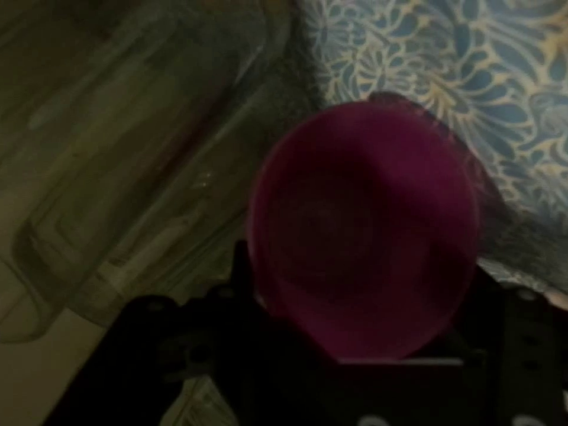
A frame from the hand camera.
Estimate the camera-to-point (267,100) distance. Looks like 22.2 cm.
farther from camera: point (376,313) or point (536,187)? Point (376,313) lies farther out.
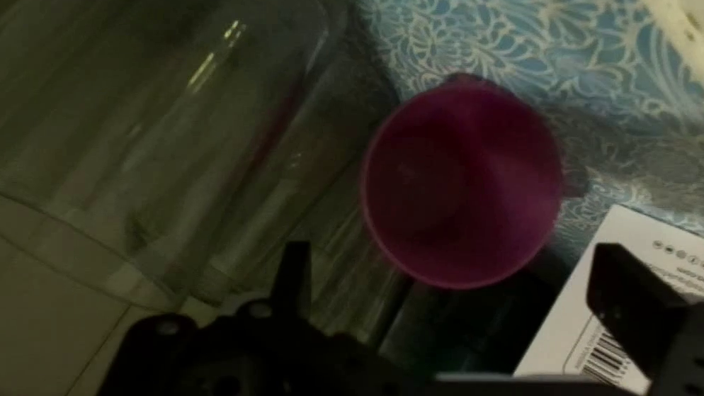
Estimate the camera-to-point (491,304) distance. Looks like 41.4 cm.
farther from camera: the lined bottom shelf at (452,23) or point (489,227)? Point (489,227) lies farther out.
